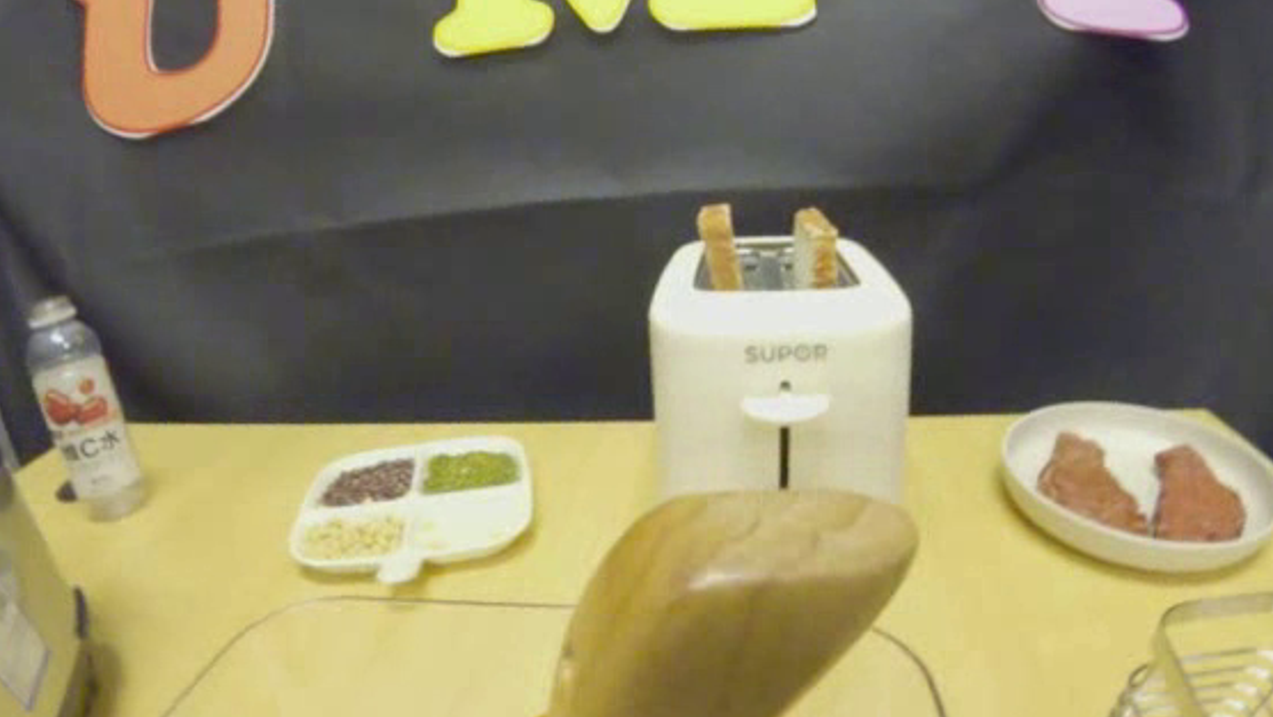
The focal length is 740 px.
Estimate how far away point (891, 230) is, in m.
0.601
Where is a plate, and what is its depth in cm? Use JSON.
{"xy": [408, 530], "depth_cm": 44.2}
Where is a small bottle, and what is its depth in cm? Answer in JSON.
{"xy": [62, 347], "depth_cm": 43.6}
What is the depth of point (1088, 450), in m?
0.432
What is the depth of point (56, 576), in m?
0.282
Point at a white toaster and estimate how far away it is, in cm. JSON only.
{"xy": [775, 358], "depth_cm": 30.9}
